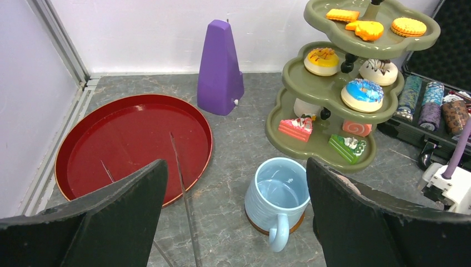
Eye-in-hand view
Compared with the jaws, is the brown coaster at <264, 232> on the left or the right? right
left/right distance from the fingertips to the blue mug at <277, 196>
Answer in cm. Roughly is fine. 7 centimeters right
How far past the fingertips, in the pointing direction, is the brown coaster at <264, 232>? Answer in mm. 48 millimeters
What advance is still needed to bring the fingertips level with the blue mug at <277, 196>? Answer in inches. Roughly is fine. 4 inches
